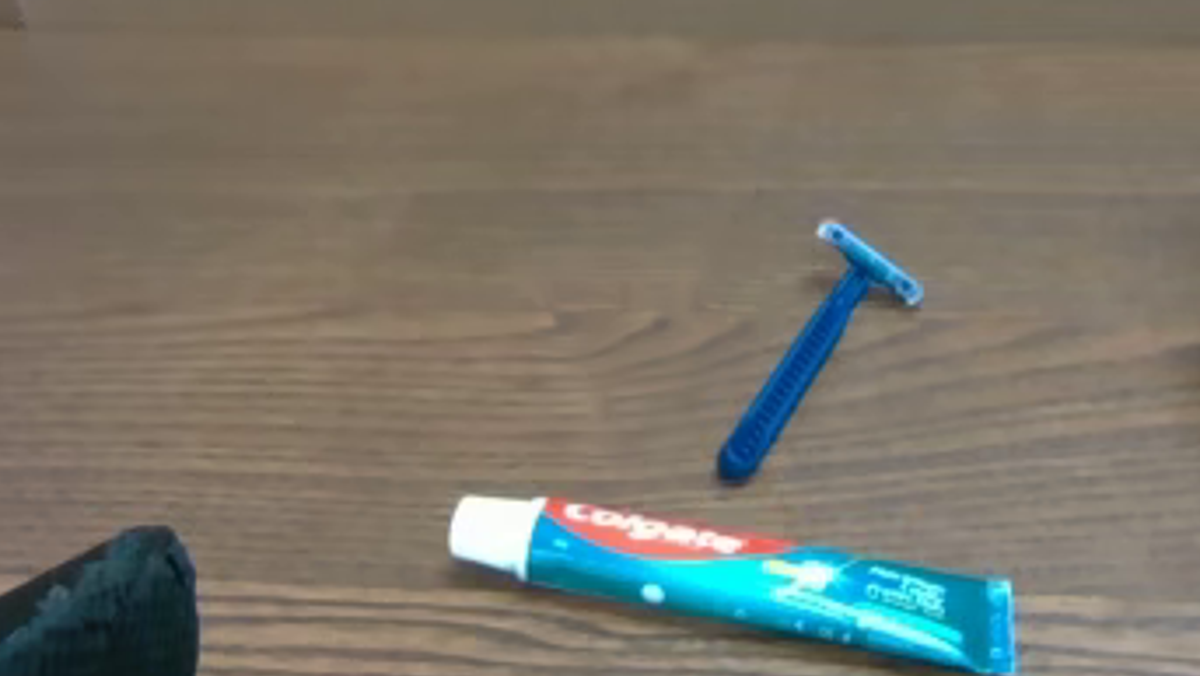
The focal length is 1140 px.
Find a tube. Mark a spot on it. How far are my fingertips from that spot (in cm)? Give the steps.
Where the fingertips would meet: pixel (750, 588), depth ≈ 9.5 cm
Tube: pixel (582, 548), depth ≈ 28.6 cm
Forward = object depth − fingertip depth = 28.6 − 9.5 = 19.1 cm
Right of the fingertips ≈ -4.4 cm
Down from the fingertips ≈ 5.8 cm
Distance = √(forward² + right² + down²) = √(19.1² + (-4.4)² + 5.8²) = 20.4 cm
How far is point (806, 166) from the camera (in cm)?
49.4
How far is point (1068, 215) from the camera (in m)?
0.459
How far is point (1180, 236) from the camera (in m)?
0.446
